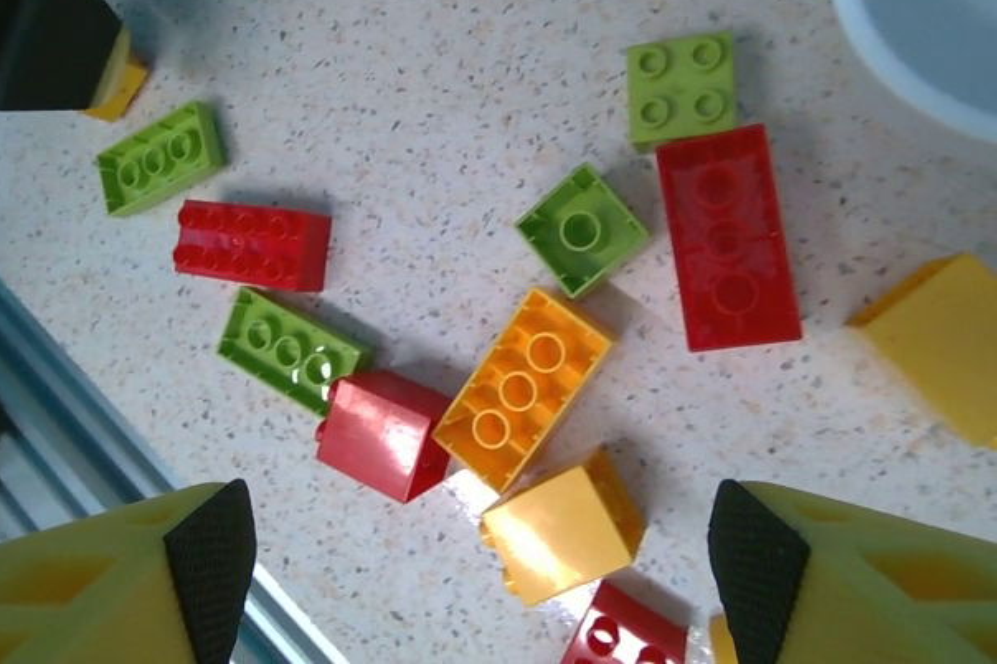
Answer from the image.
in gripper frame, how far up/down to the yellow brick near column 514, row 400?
2.4 inches down
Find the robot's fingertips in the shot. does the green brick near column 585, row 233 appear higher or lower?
higher
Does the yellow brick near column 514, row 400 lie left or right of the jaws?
right
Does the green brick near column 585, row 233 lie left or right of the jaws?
right
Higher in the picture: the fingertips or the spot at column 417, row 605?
the fingertips
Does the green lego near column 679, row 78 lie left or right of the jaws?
right
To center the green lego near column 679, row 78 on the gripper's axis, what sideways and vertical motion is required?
2.5 inches right / 1.5 inches up
